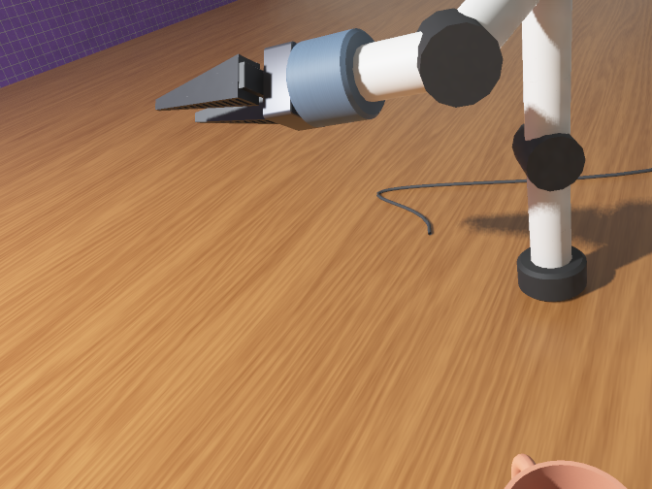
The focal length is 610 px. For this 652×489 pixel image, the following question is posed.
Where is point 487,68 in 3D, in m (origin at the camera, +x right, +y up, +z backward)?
(0.105, 0.115, -0.388)

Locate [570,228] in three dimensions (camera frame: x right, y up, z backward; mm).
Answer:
(246, 16, -597)

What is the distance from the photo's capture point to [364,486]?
0.476m

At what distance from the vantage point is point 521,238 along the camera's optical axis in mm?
739

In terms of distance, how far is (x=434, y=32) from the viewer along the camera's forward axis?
385 millimetres

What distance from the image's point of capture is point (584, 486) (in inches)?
12.75

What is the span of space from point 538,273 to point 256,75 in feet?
1.125

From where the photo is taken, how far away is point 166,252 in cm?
91.8

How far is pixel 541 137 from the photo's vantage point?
0.544m

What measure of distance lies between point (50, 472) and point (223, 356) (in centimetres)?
18.9

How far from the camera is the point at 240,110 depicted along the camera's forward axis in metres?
0.554

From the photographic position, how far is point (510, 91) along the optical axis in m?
1.237

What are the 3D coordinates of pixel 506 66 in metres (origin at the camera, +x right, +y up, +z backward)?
(0.426, 0.419, -1.403)

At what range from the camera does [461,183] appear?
900mm
